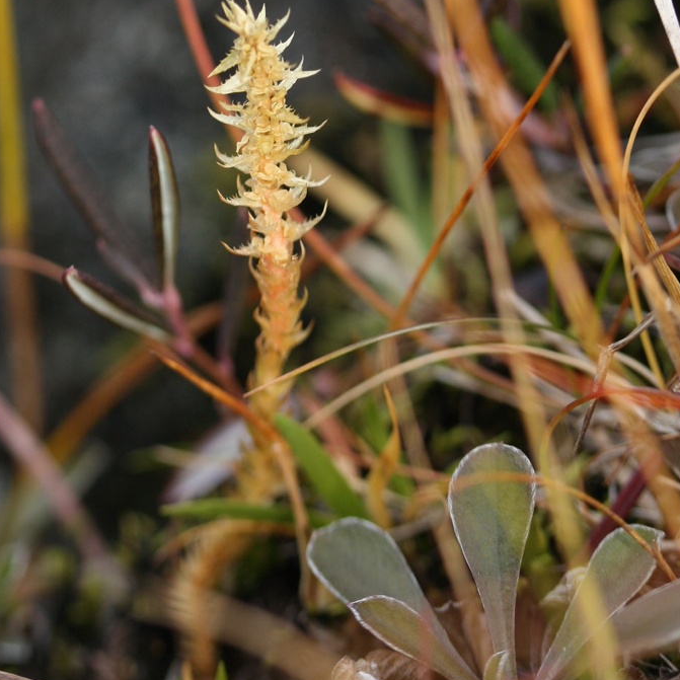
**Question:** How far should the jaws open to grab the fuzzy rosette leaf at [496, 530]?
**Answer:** 0.006 m.

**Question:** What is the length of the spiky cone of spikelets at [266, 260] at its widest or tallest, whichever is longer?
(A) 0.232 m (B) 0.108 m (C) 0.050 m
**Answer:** C

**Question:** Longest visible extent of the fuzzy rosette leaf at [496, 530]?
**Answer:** 0.018 m.

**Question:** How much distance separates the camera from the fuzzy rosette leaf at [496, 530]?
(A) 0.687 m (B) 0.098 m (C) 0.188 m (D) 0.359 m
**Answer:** B

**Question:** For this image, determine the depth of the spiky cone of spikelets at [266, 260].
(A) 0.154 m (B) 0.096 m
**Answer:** B

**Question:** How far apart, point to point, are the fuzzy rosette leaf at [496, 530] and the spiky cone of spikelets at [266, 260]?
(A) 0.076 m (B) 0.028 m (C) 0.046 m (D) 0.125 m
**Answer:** B

